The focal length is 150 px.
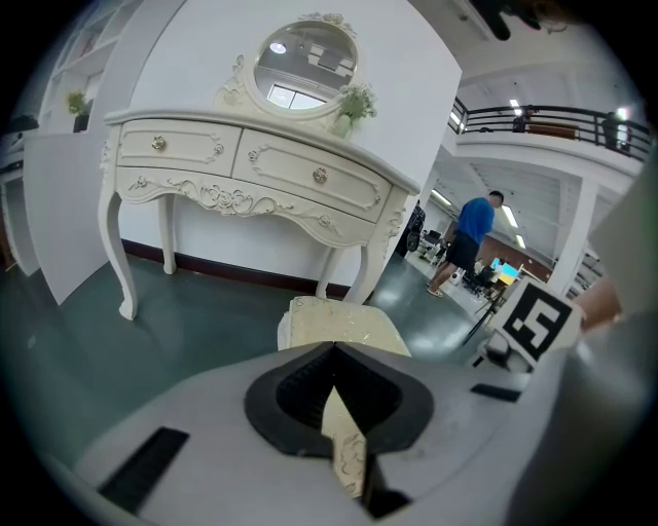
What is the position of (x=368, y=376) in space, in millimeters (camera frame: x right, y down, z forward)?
(21, 61, 71)

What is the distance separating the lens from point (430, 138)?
709 millimetres

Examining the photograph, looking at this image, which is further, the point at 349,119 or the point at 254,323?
the point at 254,323

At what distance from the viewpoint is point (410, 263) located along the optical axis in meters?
3.156

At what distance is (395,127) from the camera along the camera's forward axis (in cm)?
65.1

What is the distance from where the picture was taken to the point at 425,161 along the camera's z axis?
78.0cm

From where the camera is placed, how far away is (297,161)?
12.45 inches

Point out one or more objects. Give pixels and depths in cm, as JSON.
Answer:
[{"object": "white carved dressing table", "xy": [257, 170], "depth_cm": 31.1}, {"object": "seat", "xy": [338, 323], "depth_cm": 29.3}]

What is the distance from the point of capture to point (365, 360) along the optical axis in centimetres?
8.1

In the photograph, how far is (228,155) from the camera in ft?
0.915

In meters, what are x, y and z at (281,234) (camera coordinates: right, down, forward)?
(-0.273, -0.158, 0.835)

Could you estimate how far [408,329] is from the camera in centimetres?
109.6

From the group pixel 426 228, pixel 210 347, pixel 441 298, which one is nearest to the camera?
pixel 210 347

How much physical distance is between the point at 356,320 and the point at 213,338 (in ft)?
2.071

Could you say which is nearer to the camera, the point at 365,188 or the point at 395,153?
the point at 365,188

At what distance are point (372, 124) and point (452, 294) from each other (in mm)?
3409

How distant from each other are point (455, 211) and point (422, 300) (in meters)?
5.383

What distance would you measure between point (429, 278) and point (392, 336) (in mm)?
2898
